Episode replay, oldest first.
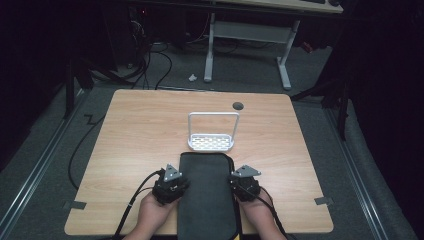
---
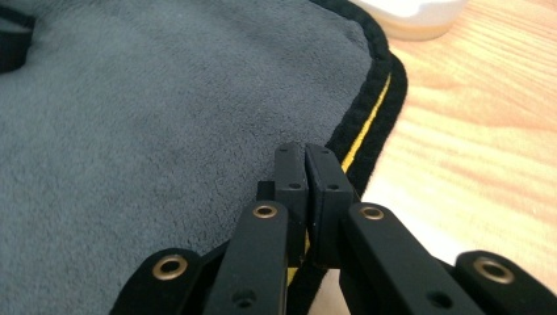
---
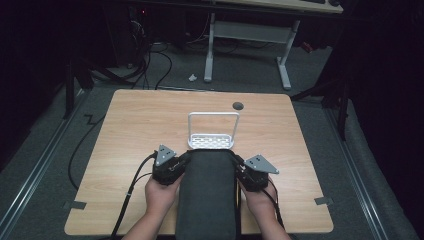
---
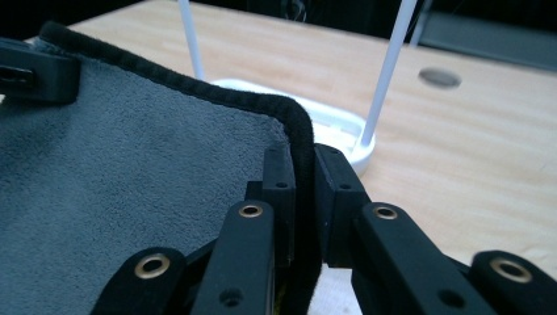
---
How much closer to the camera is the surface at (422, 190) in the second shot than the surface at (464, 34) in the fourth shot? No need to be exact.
1206 millimetres
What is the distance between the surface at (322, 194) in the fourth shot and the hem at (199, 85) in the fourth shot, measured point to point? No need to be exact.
roughly 72 millimetres
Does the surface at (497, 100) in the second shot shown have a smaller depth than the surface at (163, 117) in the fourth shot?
no
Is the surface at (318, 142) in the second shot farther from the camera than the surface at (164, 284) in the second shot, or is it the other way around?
the surface at (318, 142) in the second shot
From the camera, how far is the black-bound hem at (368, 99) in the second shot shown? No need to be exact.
roughly 116 millimetres
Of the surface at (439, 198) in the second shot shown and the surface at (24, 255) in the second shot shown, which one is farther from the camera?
the surface at (439, 198) in the second shot shown
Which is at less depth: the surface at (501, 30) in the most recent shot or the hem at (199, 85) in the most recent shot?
the hem at (199, 85) in the most recent shot
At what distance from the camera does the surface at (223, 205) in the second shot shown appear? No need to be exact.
roughly 90 millimetres
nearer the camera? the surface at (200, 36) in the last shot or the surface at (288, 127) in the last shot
the surface at (288, 127) in the last shot
